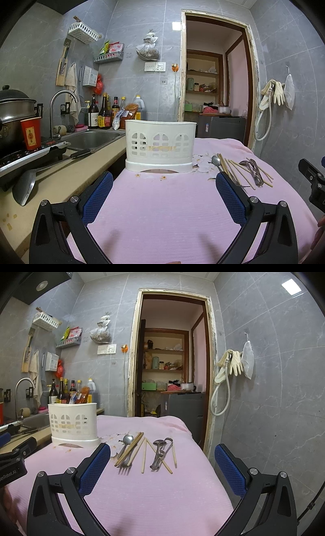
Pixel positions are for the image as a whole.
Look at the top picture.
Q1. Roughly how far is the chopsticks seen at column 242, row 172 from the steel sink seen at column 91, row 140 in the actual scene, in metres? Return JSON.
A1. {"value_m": 0.864}

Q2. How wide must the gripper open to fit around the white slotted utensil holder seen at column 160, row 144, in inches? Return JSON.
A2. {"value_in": 4.6}

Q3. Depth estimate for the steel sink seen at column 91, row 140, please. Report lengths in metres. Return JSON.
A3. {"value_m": 0.763}

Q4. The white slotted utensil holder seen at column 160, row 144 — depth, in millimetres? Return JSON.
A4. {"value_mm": 299}

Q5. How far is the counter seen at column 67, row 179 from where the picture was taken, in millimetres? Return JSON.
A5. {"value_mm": 215}

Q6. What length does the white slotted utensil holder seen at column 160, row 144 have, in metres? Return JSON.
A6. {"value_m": 0.177}

